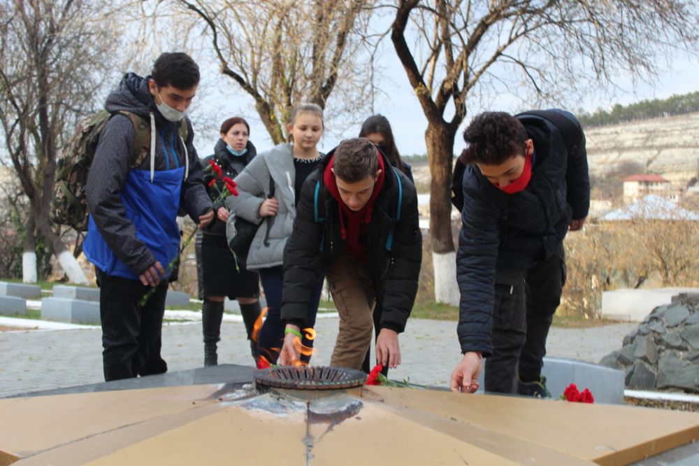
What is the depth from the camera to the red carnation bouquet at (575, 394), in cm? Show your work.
Edge pixels: (563, 390), (594, 401)
Physical span across the line of sight ≈ 11.8 cm
Span in pixels = √((594 − 563)² + (401 − 390)²) = 33 px
Focal length ≈ 810 px
Depth = focal length × physical span ÷ span in pixels = 810 × 11.8 ÷ 33 = 289.6 cm
